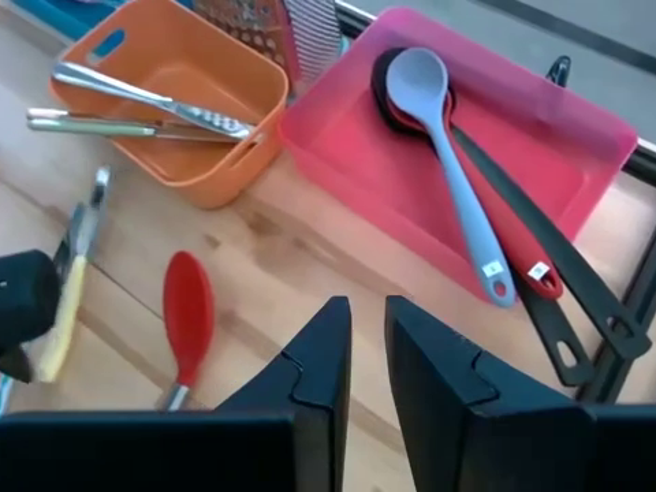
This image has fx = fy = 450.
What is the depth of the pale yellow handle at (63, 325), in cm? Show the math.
Physical span ≈ 11.3 cm
Edge pixels: (45, 382), (85, 258)
Apparent span = √((85 - 45)² + (382 - 258)²) = 130 px
Depth = focal length × physical span / apparent span = 450 × 11.3 / 130 = 39.1 cm
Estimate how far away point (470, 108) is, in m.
0.45
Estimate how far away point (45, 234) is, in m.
0.43
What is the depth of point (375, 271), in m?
0.40
